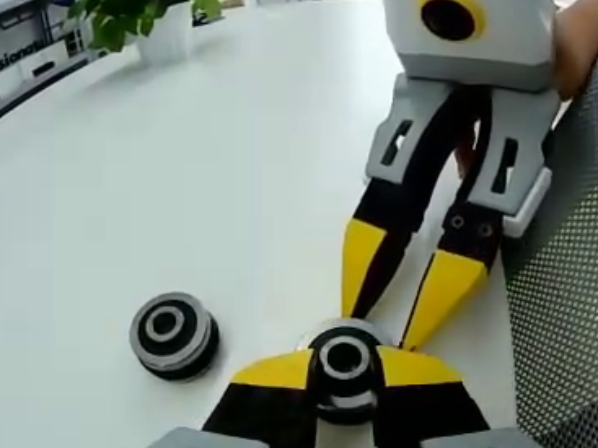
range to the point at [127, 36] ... 627 millimeters.
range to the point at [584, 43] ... 128 millimeters.
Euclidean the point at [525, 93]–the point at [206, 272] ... 192 millimeters.
